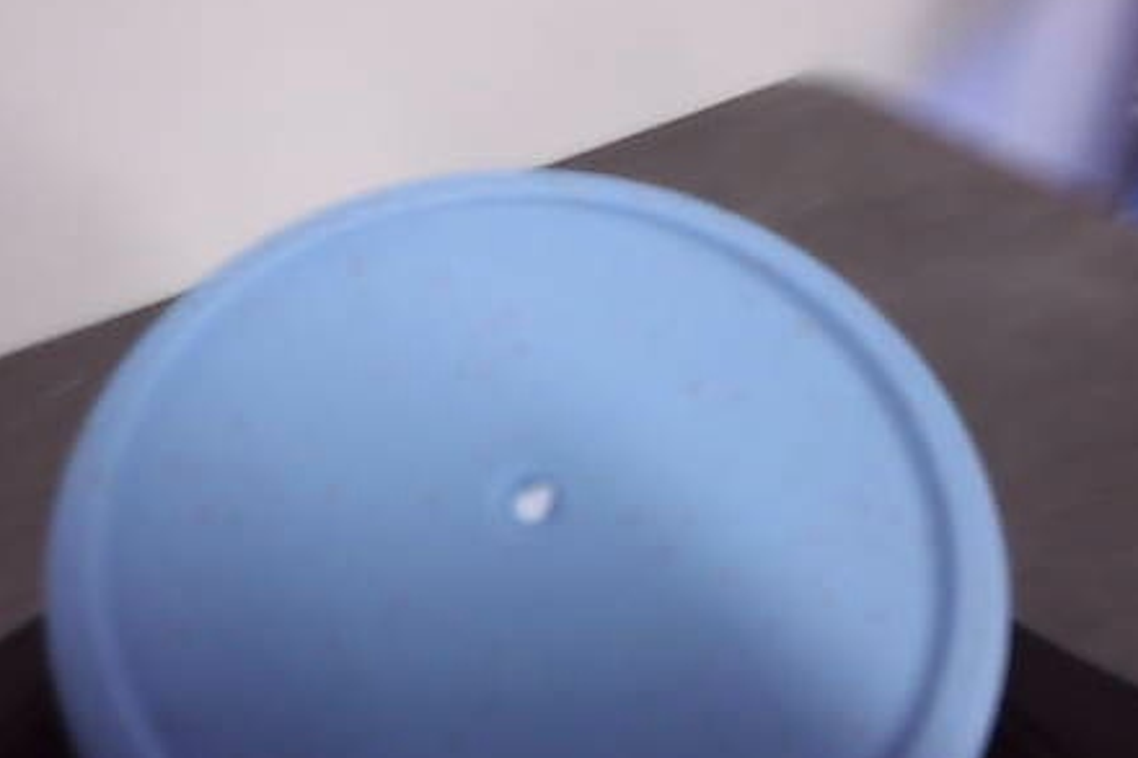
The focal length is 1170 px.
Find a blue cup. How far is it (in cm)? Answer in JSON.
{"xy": [528, 549], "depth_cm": 9.3}
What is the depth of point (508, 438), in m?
0.098
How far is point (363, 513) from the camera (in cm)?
9.4
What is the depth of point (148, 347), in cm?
10.2
